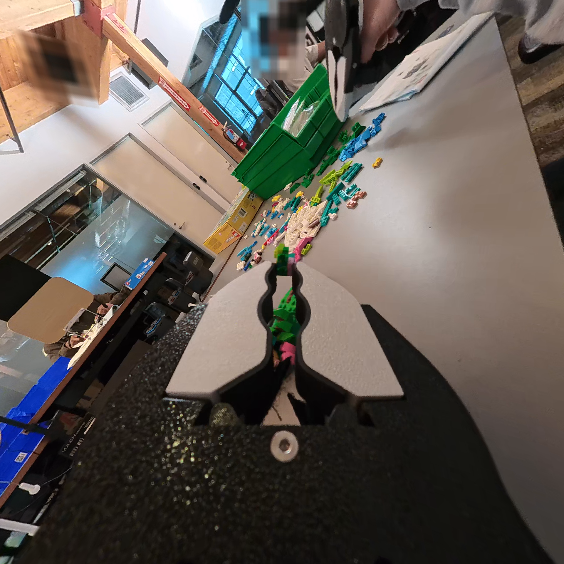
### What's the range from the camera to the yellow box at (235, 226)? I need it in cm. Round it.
The depth is 69 cm.

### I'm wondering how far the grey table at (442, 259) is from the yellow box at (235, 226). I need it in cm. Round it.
About 60 cm.

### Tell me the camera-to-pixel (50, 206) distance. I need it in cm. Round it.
Estimated at 319 cm.

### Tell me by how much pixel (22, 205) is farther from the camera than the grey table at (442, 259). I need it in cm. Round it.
280 cm farther.

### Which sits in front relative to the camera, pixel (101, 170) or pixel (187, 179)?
Pixel (101, 170) is closest.

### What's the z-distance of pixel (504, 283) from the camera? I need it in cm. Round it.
12 cm or so.

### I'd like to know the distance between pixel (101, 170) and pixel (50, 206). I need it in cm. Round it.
My estimate is 87 cm.

